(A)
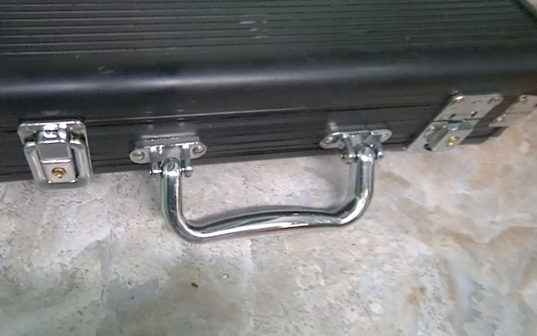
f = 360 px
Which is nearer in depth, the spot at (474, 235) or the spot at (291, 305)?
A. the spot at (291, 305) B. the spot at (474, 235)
A

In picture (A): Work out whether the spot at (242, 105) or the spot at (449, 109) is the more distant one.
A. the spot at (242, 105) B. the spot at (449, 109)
B

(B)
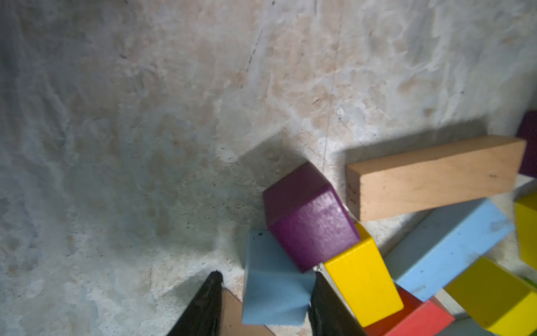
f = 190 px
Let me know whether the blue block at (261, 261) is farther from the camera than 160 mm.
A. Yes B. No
B

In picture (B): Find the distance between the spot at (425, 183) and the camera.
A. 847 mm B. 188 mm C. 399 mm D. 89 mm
D

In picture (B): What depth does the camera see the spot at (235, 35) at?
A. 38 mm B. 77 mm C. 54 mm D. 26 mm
B

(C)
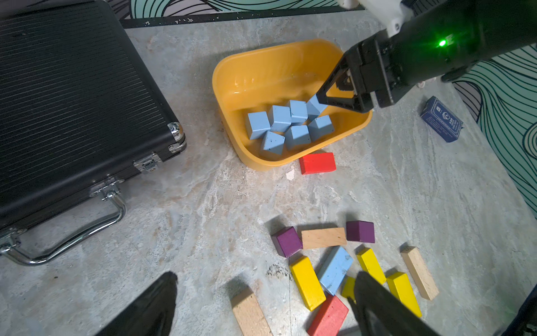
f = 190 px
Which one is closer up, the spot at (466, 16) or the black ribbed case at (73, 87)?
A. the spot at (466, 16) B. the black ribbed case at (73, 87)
A

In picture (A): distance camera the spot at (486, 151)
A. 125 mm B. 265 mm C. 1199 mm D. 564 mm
B

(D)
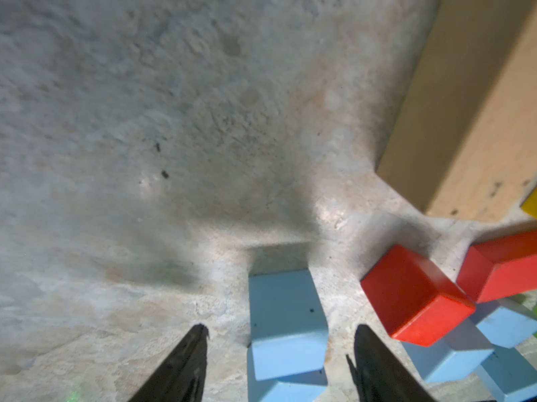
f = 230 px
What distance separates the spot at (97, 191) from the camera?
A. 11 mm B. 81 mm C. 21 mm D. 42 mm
B

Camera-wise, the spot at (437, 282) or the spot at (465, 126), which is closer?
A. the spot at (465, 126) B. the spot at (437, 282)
A

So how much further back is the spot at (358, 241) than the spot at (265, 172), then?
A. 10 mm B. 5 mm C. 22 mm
C

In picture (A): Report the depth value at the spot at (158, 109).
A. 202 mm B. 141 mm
B

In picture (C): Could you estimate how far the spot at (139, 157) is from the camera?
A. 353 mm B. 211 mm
B

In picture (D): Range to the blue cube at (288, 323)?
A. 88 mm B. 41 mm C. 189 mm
A

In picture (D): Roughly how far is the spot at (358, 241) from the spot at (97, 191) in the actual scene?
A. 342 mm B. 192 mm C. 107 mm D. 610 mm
C

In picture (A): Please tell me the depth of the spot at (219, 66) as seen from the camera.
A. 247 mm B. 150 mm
B

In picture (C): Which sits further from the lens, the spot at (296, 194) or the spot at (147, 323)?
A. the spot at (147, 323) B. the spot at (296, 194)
B

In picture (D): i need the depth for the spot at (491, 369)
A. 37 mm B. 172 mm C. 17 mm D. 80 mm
B

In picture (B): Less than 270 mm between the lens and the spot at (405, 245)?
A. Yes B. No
A

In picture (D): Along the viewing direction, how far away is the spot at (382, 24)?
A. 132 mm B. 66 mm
B

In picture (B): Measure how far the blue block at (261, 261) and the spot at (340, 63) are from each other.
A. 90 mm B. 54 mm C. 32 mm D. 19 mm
A

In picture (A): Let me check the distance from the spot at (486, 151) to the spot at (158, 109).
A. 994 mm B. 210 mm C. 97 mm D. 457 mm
B

